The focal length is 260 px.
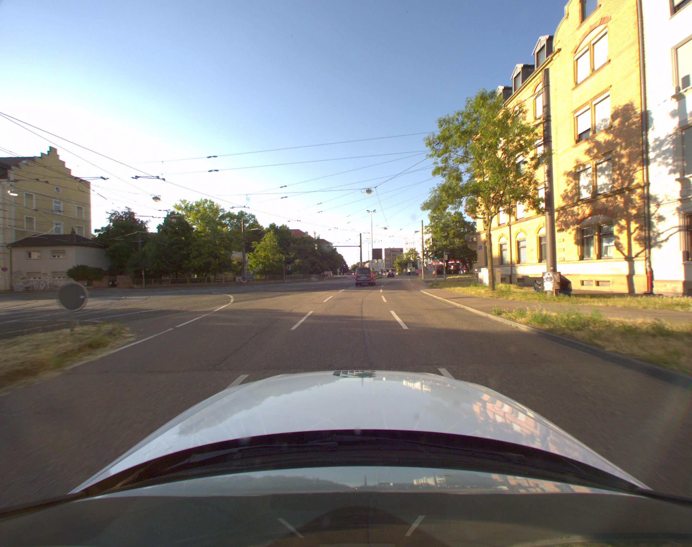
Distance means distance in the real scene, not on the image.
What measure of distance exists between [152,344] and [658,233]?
19649 mm

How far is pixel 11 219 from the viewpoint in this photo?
3731cm

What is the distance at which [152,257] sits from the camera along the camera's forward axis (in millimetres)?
36050

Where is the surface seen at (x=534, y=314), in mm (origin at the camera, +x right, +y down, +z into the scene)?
(4895, 1117, 6917)

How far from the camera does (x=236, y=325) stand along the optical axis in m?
7.29

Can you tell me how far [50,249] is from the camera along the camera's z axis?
37320 mm

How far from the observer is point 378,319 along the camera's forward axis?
25.9 feet

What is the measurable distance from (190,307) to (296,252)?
5011 centimetres

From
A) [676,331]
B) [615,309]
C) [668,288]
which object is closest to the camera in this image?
[676,331]

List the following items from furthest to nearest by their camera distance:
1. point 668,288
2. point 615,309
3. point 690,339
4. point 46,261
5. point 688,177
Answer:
point 46,261, point 668,288, point 688,177, point 615,309, point 690,339

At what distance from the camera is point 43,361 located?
432cm

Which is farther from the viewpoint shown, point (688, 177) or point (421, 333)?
point (688, 177)

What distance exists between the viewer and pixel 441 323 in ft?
23.8

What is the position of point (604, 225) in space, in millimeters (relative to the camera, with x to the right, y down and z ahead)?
(14355, -2590, 14682)

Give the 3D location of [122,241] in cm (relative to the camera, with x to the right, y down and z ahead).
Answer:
(-3623, -479, 4100)

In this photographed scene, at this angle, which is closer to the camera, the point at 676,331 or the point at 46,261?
the point at 676,331

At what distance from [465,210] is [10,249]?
60029 mm

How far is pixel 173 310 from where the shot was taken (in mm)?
10638

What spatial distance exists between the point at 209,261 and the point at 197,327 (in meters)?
39.8

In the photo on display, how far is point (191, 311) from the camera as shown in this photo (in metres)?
10.2

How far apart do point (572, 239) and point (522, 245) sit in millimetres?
4970

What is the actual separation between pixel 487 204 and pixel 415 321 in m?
9.15

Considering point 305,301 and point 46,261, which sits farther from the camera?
point 46,261
